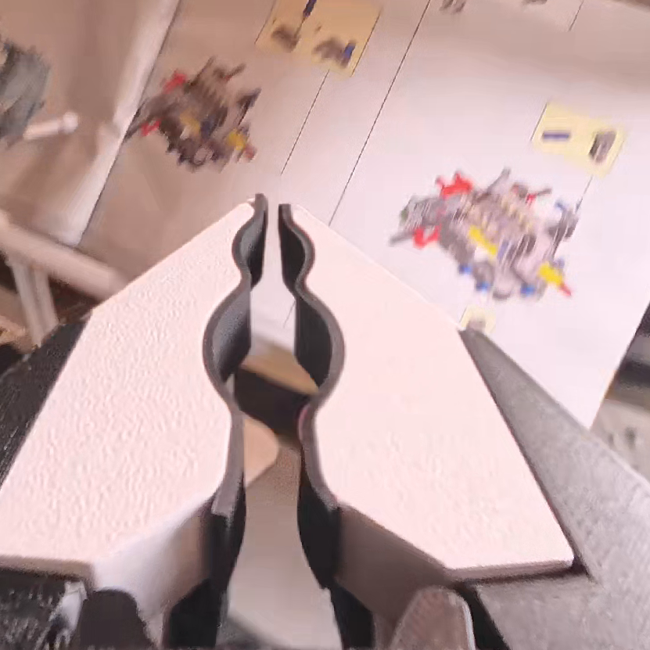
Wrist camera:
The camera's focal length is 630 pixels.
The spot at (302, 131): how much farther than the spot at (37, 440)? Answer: 7.8 inches
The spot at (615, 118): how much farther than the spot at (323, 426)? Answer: 7.4 inches
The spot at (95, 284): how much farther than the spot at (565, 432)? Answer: 8.3 inches
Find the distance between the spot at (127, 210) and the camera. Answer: 11.7 inches
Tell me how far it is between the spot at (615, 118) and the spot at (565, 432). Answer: 9.1 inches
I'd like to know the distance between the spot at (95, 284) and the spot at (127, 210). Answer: 1.5 inches
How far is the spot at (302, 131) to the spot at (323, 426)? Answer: 8.6 inches
